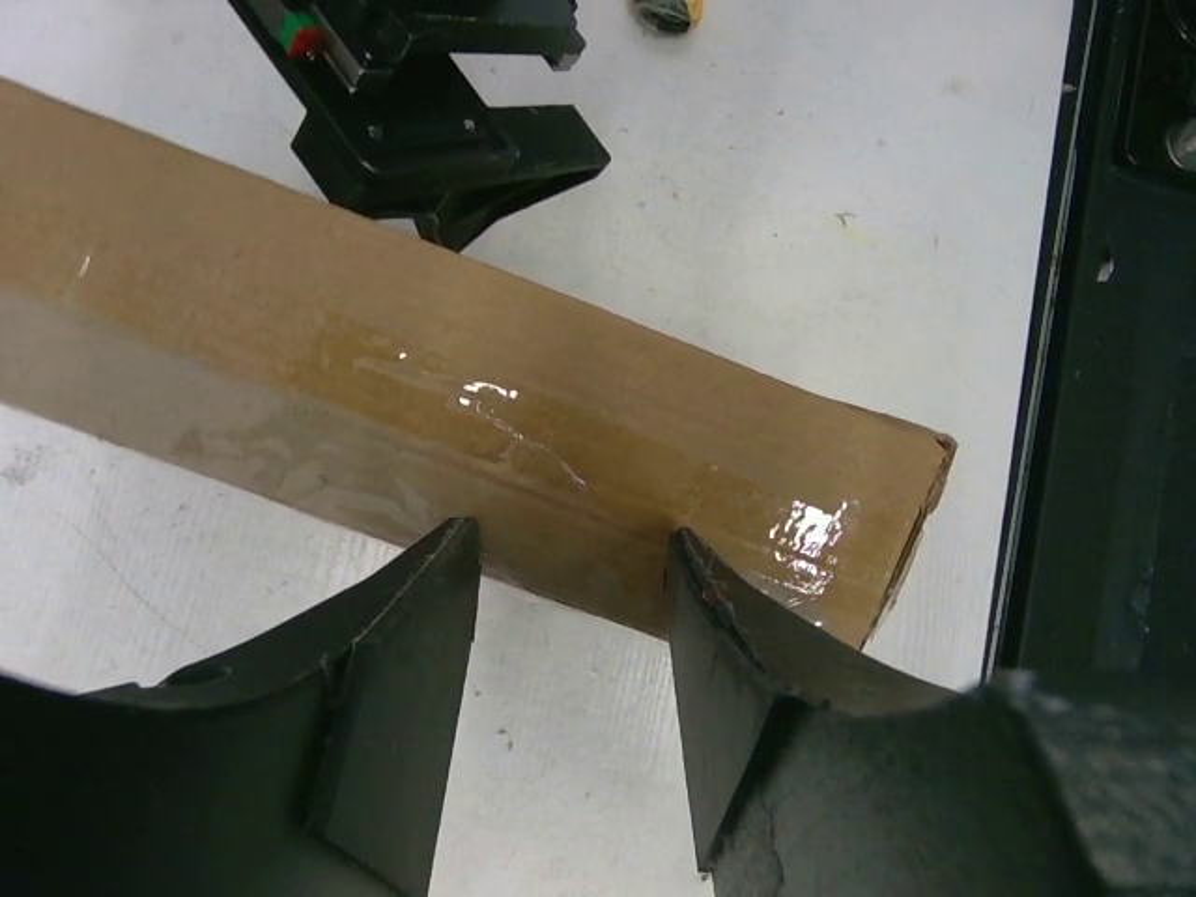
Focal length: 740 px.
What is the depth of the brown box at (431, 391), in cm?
15.2
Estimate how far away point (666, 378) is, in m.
0.146
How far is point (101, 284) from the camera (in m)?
0.143
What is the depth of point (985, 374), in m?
0.360
